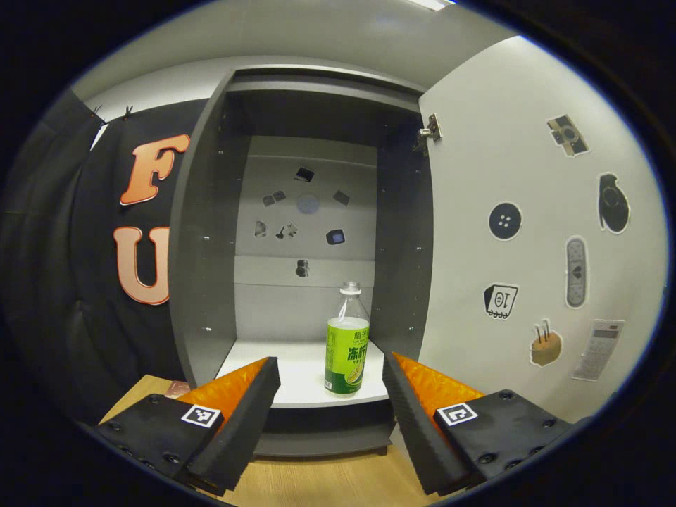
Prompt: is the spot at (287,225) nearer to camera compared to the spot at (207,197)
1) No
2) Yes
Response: 1) No

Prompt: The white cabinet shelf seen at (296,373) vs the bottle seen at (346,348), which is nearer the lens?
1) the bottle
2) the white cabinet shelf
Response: 1) the bottle

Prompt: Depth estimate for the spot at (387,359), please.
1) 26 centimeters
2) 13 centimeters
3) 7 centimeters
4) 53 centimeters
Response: 2) 13 centimeters

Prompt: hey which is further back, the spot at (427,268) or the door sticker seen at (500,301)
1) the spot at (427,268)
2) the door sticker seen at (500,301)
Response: 1) the spot at (427,268)

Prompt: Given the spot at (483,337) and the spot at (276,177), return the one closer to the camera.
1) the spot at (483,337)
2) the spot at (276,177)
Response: 1) the spot at (483,337)

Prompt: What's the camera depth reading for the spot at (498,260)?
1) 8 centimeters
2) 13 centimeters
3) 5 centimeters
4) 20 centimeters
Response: 4) 20 centimeters

